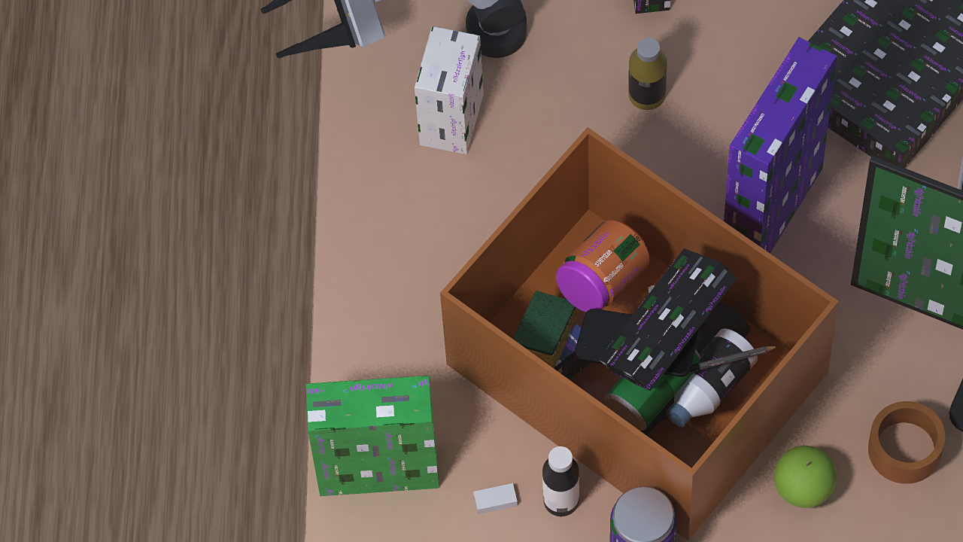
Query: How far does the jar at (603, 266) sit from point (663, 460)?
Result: 1.0 ft
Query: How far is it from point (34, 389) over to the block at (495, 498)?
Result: 3.9 ft
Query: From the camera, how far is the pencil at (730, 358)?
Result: 14.7 ft
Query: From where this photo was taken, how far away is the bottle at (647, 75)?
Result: 15.4 ft
